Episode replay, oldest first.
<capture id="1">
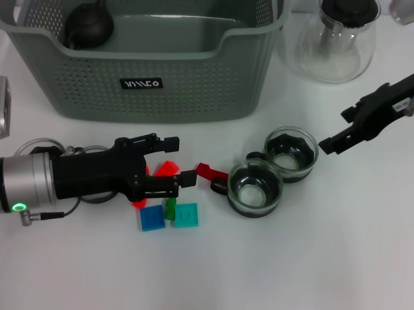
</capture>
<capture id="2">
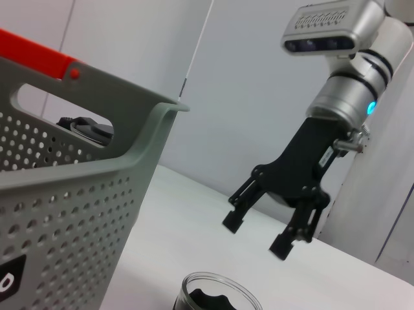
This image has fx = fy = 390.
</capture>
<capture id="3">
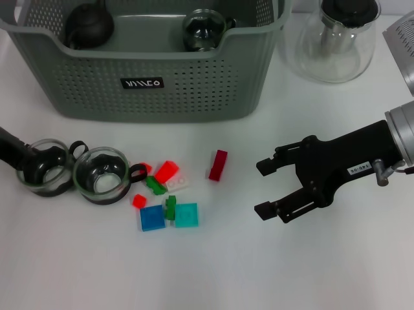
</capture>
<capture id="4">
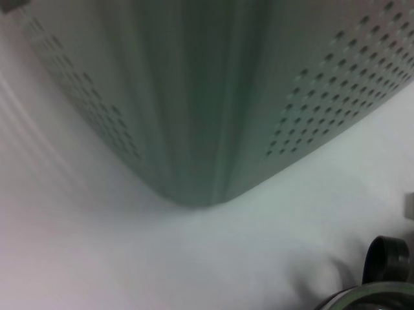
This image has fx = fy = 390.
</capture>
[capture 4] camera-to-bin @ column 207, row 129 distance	131 mm
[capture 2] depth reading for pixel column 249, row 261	546 mm
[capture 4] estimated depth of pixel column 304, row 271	218 mm
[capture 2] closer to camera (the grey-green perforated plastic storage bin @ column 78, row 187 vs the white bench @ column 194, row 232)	the grey-green perforated plastic storage bin
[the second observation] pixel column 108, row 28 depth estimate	577 mm
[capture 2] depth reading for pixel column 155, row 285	401 mm
